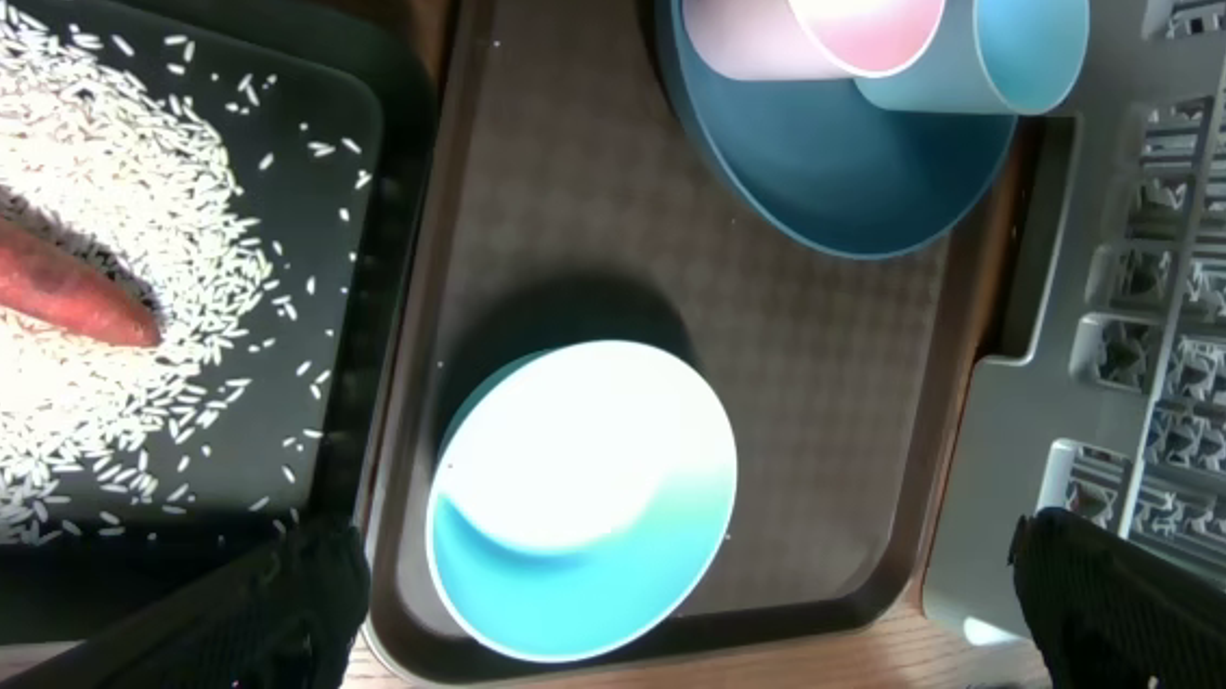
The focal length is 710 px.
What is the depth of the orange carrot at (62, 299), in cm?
19.6
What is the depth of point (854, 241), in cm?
31.3
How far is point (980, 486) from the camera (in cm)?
41.2
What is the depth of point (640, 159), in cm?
29.6
